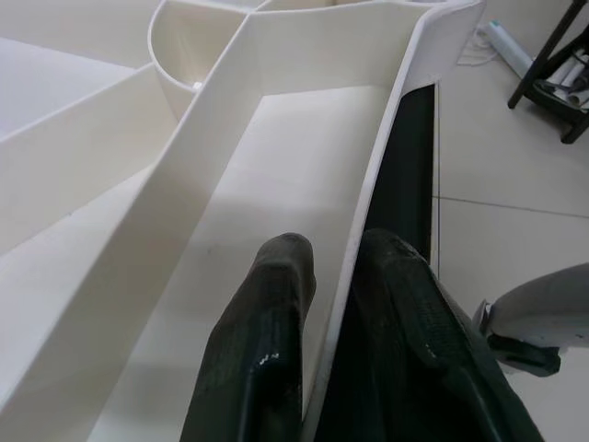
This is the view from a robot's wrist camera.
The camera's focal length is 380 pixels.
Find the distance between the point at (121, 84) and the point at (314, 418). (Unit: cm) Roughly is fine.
Around 15 centimeters

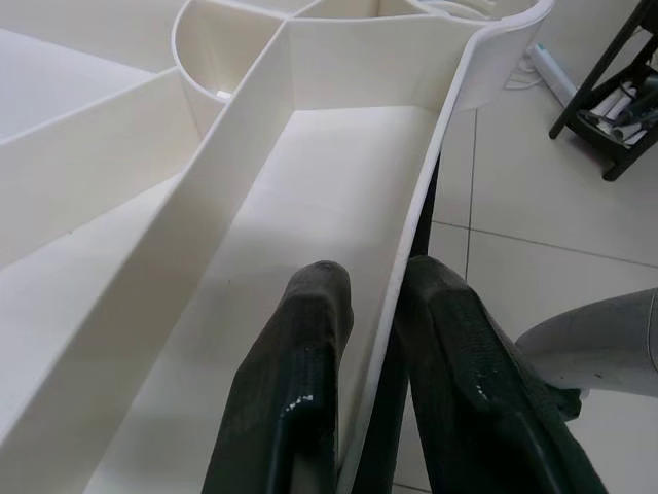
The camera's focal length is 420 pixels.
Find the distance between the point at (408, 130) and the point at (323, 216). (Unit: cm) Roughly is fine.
Around 5 centimeters

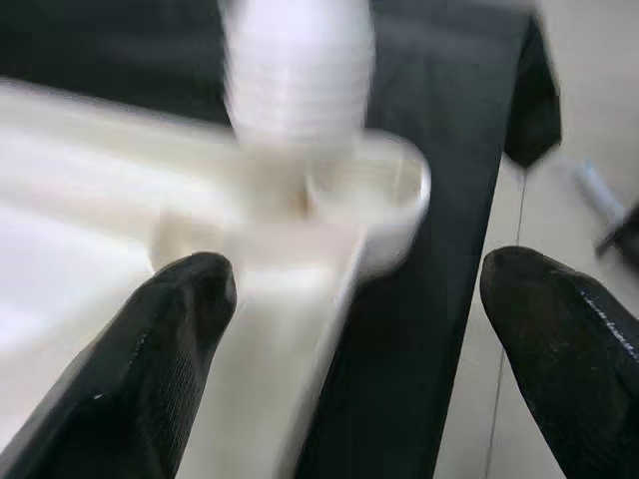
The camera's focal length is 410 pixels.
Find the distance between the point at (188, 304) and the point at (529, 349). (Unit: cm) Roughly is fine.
Around 7 centimeters

